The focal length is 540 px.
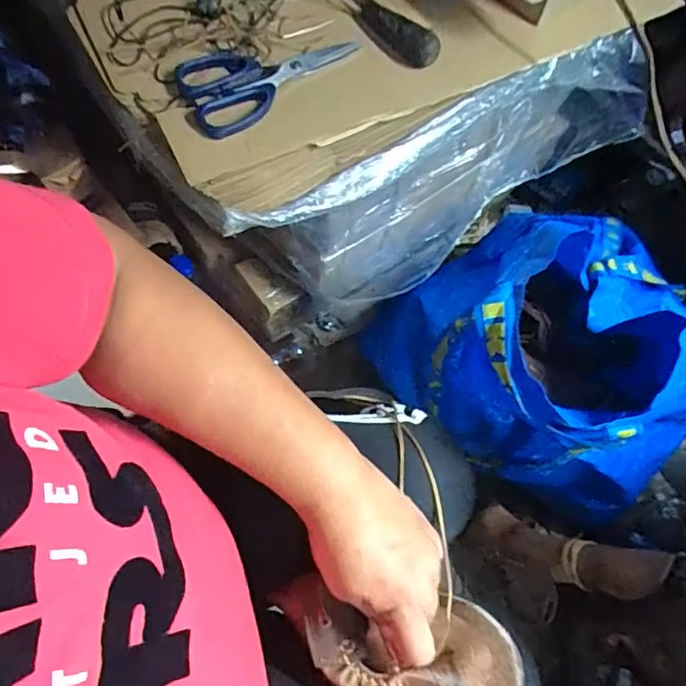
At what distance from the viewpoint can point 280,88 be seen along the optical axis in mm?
495

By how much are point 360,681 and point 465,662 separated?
0.07 meters

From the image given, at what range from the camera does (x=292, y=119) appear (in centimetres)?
48.8

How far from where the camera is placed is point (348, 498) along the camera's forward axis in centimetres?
32.8

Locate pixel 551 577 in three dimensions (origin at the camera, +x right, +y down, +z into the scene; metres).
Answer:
(0.252, 0.287, 0.667)

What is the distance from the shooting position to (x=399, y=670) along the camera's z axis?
349 mm

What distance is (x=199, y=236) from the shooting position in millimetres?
717

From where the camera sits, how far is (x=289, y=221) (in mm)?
509

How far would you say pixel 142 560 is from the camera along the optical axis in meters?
0.21

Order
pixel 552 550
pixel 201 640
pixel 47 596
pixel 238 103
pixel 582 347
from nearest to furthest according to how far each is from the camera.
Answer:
pixel 47 596 < pixel 201 640 < pixel 238 103 < pixel 552 550 < pixel 582 347

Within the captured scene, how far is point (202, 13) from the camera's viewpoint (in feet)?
1.71

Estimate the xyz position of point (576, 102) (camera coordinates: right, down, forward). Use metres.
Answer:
(0.268, -0.278, 0.665)

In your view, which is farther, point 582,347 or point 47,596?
point 582,347

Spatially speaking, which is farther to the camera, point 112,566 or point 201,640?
point 201,640

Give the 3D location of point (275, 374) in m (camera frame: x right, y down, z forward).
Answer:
(-0.044, 0.020, 0.346)

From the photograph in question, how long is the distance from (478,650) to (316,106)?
0.46 meters

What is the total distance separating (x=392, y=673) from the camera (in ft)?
1.15

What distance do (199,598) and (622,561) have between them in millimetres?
524

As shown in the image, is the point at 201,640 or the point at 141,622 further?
the point at 201,640

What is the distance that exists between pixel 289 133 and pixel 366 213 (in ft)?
0.40

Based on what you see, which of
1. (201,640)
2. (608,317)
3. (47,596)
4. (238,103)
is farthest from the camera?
(608,317)

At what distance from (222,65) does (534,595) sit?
689mm

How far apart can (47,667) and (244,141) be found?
1.376 ft
